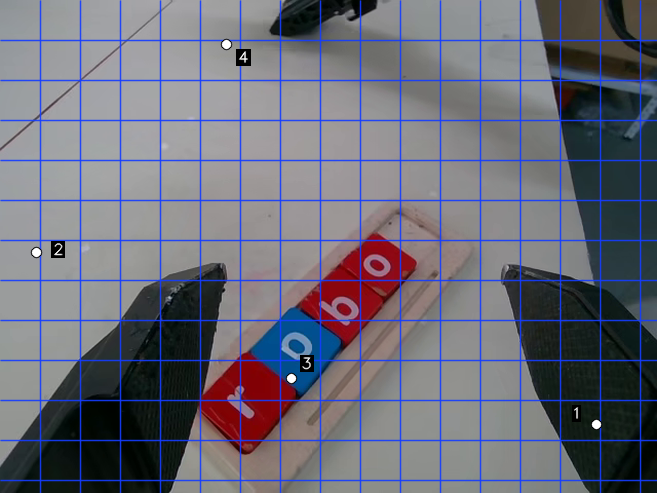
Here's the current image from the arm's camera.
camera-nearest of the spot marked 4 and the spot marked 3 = spot marked 3
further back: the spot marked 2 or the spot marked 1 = spot marked 2
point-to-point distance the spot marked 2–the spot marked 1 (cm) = 24.6
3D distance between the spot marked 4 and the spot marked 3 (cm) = 30.2
